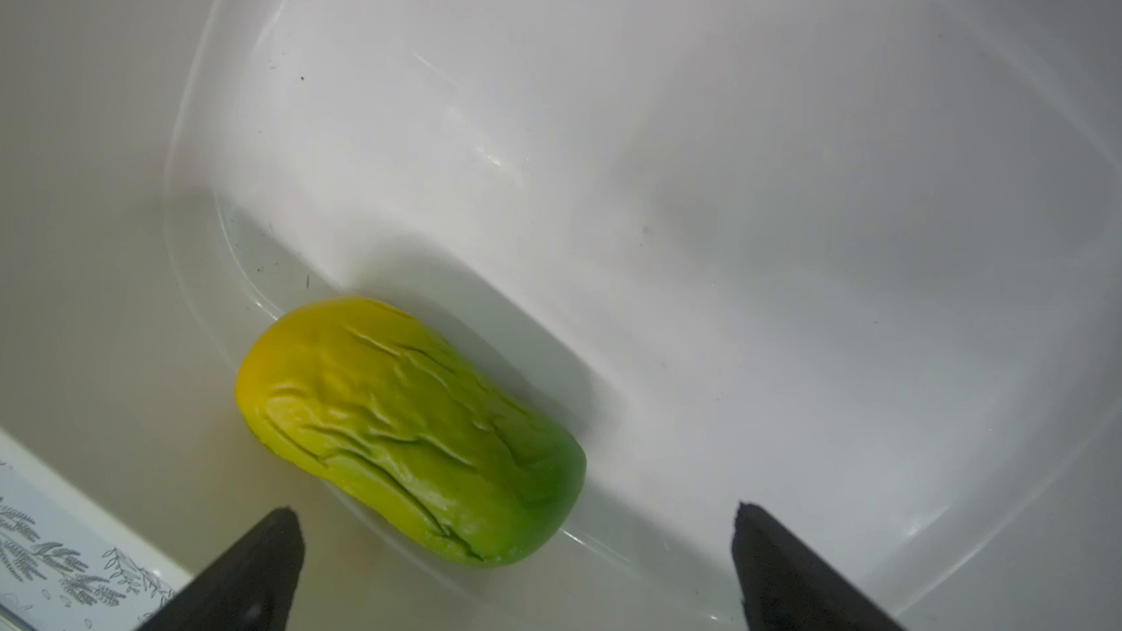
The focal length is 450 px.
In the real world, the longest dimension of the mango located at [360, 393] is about 115 mm.
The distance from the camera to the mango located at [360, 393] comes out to 137 mm.
